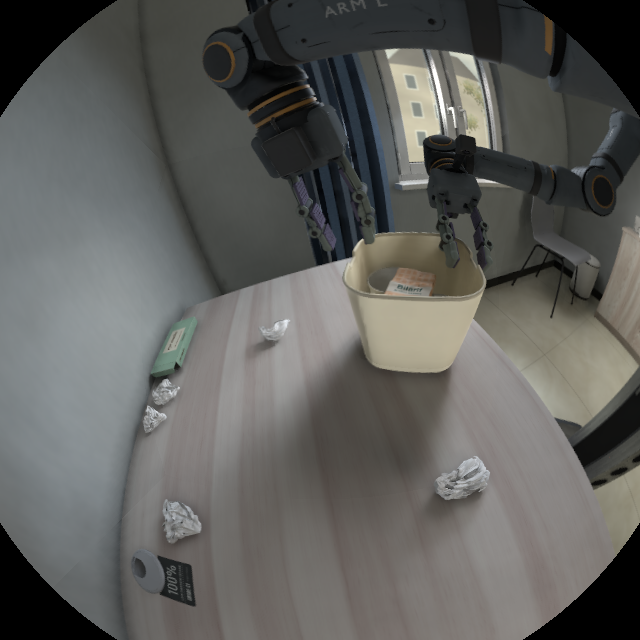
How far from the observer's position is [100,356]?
244 mm

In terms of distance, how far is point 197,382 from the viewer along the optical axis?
0.341 meters

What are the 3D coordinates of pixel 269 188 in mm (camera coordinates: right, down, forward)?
(-171, -445, 672)

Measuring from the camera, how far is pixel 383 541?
132 millimetres

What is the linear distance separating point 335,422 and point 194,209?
79.7 centimetres

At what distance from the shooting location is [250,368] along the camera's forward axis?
34.4cm

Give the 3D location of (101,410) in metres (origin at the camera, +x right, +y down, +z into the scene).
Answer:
(-0.333, 0.138, 0.214)

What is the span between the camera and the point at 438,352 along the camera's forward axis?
23.2cm

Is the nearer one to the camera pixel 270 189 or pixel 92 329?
pixel 92 329

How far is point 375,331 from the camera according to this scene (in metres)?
0.238

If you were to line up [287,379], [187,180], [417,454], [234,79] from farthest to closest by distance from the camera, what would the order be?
[187,180] → [287,379] → [417,454] → [234,79]

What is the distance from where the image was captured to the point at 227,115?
0.483 m

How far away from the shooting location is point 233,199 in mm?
669

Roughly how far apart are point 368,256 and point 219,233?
62.8 centimetres

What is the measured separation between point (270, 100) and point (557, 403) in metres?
1.516

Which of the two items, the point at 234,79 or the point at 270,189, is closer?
the point at 234,79

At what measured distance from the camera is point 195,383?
34.0 centimetres

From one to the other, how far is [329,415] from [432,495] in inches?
5.94

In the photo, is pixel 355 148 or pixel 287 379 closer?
pixel 287 379

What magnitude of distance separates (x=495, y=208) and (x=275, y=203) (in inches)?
56.25

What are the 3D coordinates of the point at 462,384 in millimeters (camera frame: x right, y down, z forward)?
(179, 81, 241)

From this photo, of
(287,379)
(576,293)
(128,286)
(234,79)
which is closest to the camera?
(234,79)

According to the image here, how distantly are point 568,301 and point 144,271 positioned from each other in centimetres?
261.1
